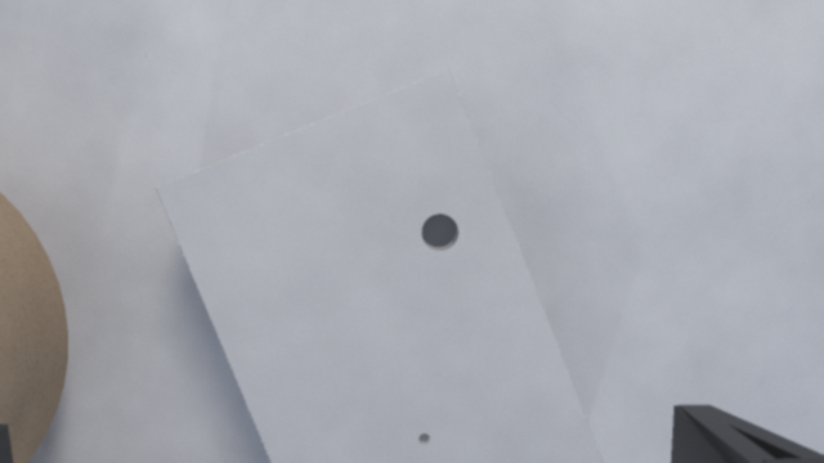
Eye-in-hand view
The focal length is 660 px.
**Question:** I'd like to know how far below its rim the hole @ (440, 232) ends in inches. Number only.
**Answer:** 0.7

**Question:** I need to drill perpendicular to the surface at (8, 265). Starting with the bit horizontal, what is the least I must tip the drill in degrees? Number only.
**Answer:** 10

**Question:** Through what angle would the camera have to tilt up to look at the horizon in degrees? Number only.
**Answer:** 87

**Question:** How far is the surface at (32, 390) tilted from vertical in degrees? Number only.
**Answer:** 10

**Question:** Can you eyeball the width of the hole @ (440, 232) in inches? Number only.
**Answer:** 0.5

